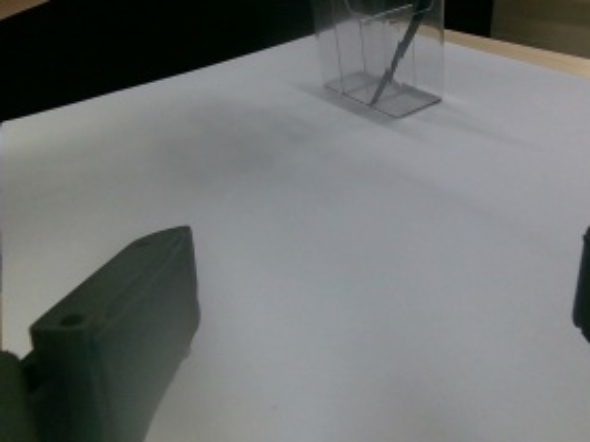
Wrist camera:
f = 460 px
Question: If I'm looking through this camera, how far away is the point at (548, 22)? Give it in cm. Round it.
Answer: 131

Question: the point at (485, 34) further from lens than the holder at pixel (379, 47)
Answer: Yes.

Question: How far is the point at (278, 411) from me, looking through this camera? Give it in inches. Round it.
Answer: 8

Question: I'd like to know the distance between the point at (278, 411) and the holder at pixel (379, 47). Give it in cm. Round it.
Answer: 30

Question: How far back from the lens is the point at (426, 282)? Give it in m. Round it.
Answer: 0.24

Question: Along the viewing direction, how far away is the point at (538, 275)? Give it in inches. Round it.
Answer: 9

